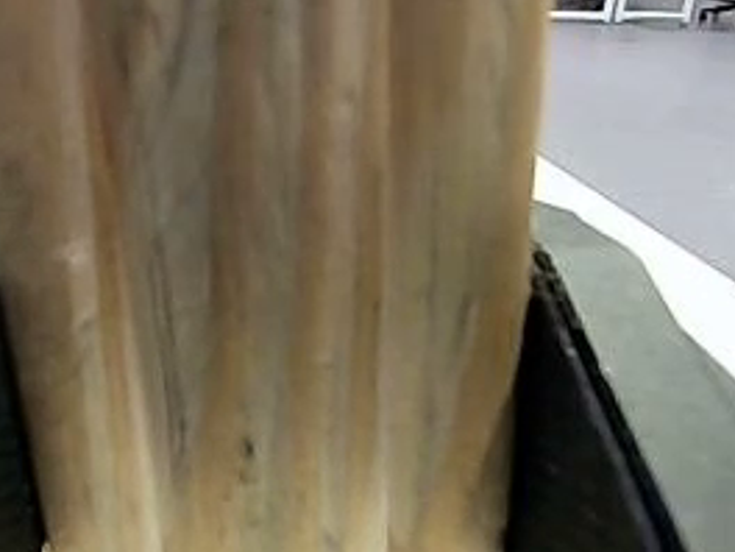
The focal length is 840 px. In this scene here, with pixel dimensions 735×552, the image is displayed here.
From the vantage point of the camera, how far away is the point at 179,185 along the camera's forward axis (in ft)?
0.217

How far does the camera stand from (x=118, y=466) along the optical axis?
7.7cm

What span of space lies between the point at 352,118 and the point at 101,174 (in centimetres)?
2.1

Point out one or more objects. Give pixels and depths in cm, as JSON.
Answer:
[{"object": "leg", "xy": [246, 96], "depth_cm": 6.3}]

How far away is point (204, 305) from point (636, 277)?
0.036 meters

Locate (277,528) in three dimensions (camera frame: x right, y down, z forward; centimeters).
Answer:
(-0.8, 2.3, 8.0)

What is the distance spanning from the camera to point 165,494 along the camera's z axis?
7.8cm

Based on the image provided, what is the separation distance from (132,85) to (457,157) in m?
0.026

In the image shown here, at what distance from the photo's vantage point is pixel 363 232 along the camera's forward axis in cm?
6.8

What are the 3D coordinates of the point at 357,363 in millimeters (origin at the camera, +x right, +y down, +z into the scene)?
(-1, 7, 73)

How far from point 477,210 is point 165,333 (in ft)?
0.091

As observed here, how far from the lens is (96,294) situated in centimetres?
7.0

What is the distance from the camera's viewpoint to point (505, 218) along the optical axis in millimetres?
69

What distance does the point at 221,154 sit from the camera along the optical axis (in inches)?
2.56

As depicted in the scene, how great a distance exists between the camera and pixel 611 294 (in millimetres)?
71
